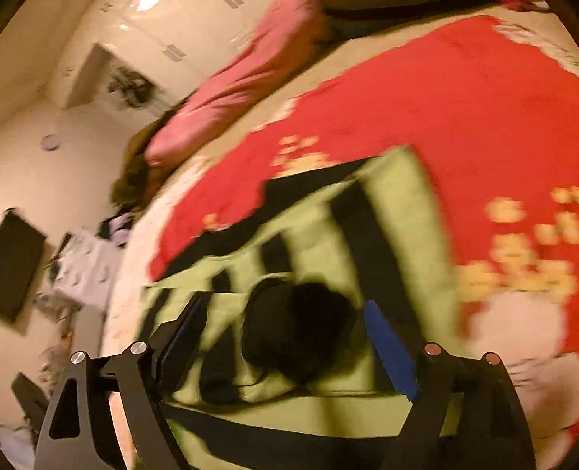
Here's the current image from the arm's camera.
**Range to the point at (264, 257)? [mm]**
227

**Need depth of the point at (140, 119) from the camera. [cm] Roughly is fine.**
252

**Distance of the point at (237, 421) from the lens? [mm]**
154

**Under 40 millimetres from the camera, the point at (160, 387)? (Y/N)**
N

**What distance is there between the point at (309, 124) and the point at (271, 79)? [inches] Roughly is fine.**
15

